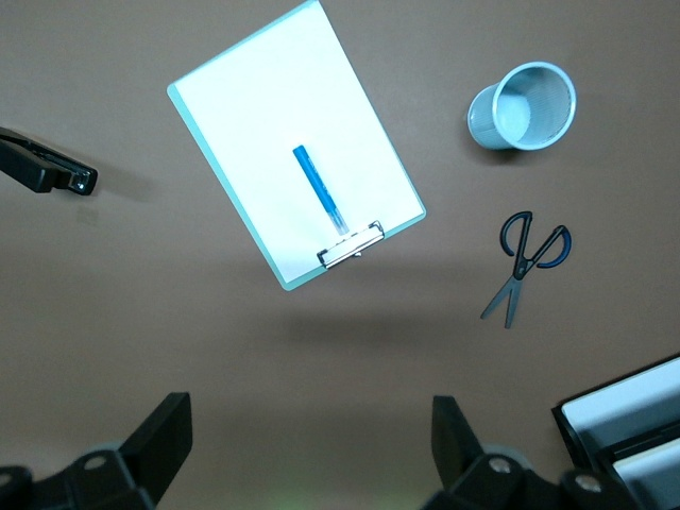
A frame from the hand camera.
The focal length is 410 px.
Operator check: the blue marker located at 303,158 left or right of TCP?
In this image, the blue marker located at 303,158 sits on the gripper's left.
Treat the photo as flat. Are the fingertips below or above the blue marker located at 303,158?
In the photo, the fingertips are below the blue marker located at 303,158.
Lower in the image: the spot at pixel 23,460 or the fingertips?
In the image, the spot at pixel 23,460 appears lower than the fingertips.
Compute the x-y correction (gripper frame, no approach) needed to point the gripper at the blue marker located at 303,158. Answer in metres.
In the tool frame, pointing the fingers straight at the blue marker located at 303,158 calls for a shift of 0.036 metres left and 0.142 metres up.
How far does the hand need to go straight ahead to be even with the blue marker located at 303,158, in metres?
Along where the gripper points, the separation between its tips and the blue marker located at 303,158 is 0.386 metres.
